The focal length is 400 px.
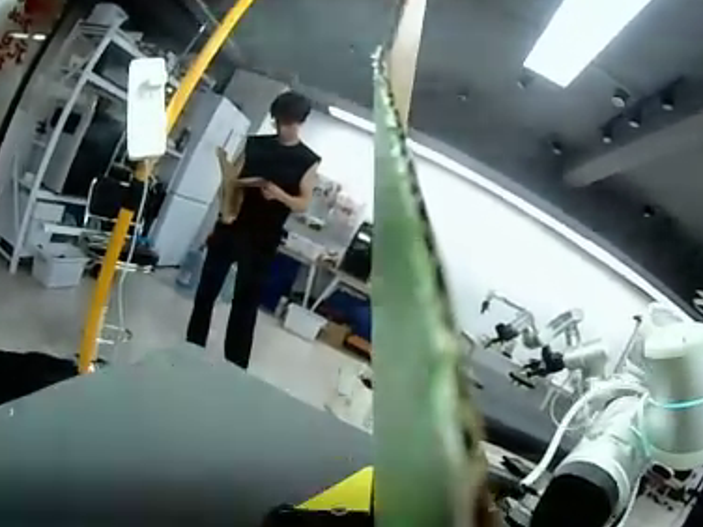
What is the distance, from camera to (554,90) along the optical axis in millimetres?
3077

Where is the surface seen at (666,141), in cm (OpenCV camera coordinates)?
(232.4, -106.2, 220.3)

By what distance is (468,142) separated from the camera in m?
4.509

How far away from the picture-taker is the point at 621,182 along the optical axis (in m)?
3.769

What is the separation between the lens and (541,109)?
3.506 meters

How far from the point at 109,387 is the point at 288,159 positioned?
1667 millimetres

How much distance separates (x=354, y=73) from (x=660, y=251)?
4680 millimetres

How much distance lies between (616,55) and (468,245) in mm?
2980

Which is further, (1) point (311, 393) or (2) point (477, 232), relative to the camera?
(2) point (477, 232)

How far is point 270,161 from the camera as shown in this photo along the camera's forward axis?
1.956m

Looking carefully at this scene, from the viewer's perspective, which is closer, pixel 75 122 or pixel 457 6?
pixel 75 122

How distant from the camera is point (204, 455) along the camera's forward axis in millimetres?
418

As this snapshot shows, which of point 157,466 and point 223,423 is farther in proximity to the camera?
point 223,423

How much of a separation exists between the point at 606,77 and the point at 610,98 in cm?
28.4

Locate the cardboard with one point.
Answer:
(412, 354)

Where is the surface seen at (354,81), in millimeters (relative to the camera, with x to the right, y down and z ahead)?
(-6, -2371, 4737)

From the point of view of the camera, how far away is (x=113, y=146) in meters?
2.670

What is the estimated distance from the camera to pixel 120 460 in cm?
33.0
